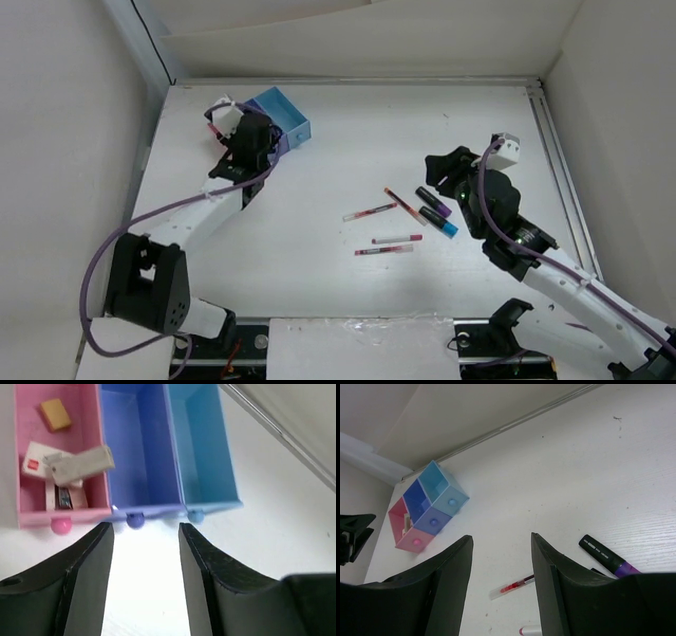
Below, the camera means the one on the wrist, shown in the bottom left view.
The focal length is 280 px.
### open gripper how much for the tan eraser at 55,414?
A. 0.023 metres B. 0.050 metres C. 0.011 metres D. 0.005 metres
A

### Find the distance between the grey-beige eraser at 84,464 and the camera.
A. 0.415 metres B. 0.244 metres
B

### What's the physical length of the tan eraser at 55,414?
A. 0.035 metres B. 0.016 metres C. 0.011 metres D. 0.024 metres
A

### Report the depth value at the light blue bin at 201,435.
A. 0.366 metres B. 0.197 metres
A

### In this picture, how far from the camera is the tan eraser at 55,414?
A. 0.063 metres B. 0.301 metres C. 0.137 metres
B

### What is the distance between the camera and the red label at 33,461?
A. 1.094 metres B. 0.252 metres C. 0.411 metres D. 0.671 metres
B

